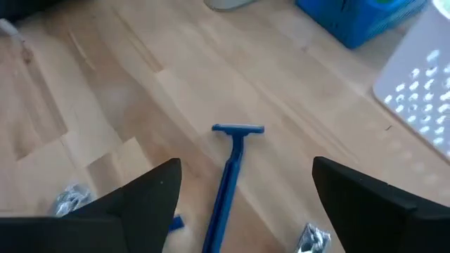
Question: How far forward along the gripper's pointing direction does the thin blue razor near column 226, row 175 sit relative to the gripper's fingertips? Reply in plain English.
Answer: The forward distance from the fingertips along the approach axis to the thin blue razor near column 226, row 175 is 4.9 cm.

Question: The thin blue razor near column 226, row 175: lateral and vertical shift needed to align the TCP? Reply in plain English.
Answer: Lining up the fingers on the thin blue razor near column 226, row 175 means moving them 1.2 cm left and 3.7 cm down.

